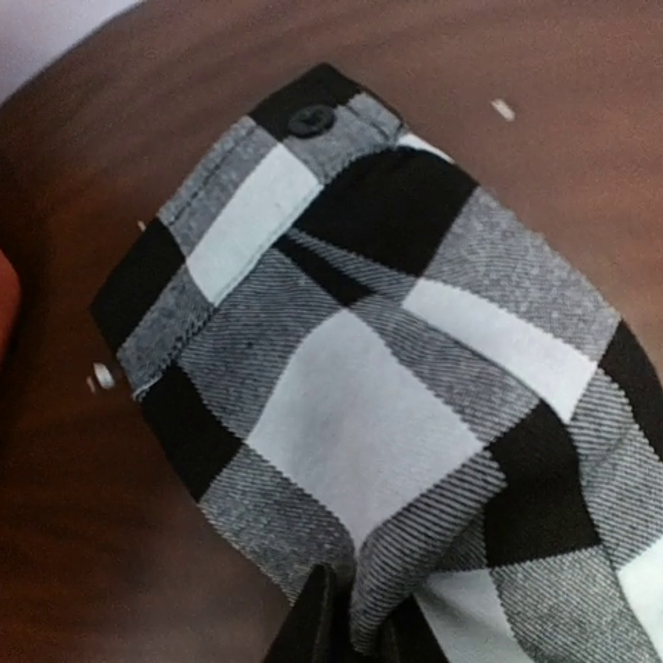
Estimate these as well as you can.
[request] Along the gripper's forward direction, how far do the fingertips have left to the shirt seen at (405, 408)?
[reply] Approximately 0.7 cm.
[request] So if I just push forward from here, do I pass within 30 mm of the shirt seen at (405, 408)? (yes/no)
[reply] No.
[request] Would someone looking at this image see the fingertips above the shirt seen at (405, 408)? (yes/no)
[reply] No.
